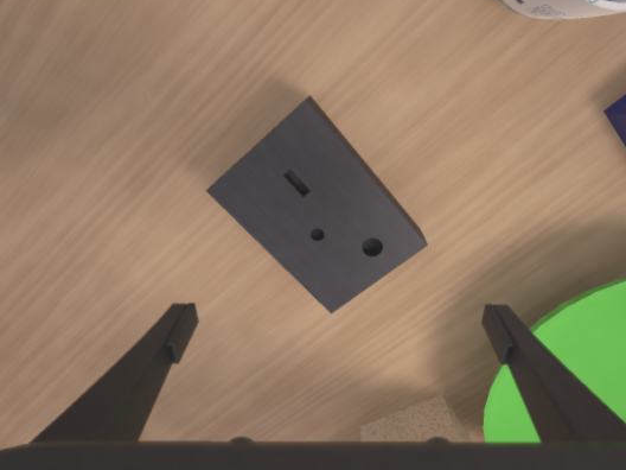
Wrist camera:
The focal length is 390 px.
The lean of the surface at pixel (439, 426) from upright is 0°.
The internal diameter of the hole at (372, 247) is 0.010 m.
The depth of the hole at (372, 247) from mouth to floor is 0.007 m.
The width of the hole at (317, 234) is 0.007 m.
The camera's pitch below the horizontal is 66°.
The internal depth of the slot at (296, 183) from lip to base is 0.007 m.
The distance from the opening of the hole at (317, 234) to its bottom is 0.005 m.
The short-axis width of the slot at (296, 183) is 0.004 m.
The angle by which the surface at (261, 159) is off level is 0°.
